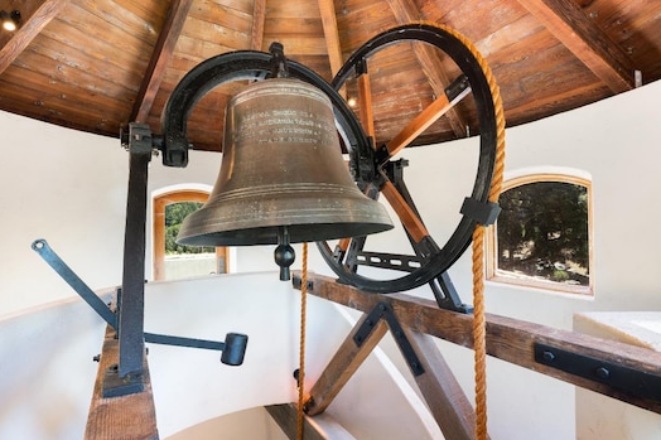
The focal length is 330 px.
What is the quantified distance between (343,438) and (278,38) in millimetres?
2615

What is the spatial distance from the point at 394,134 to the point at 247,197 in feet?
8.19

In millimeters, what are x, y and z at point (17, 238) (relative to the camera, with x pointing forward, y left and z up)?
(1909, 1928, -117)

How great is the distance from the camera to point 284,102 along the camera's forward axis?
0.88 meters

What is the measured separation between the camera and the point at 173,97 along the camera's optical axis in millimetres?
990

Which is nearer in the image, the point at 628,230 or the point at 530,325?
the point at 530,325

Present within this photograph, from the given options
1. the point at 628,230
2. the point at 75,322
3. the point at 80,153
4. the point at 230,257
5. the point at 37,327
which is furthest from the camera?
the point at 230,257

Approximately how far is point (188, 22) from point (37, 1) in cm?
84

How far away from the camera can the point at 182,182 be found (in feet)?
8.93

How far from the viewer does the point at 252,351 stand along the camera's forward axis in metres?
2.12

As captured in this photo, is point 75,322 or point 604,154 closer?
point 75,322

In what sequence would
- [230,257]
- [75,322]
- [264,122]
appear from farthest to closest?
1. [230,257]
2. [75,322]
3. [264,122]

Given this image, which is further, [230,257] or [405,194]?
[230,257]

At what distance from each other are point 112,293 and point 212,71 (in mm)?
1127

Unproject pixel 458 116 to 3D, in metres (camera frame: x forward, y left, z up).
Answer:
(2.64, -0.98, 0.80)

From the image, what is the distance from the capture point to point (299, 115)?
89 centimetres

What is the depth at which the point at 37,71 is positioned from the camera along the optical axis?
6.52 feet

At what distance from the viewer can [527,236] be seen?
2.47 metres

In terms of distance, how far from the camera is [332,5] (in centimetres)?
203

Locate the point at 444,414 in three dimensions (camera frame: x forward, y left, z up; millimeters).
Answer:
(1144, -377, -652)

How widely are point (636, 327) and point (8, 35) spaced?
2.82 m

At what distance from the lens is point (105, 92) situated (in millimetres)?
2292

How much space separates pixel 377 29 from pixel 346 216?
2077 millimetres
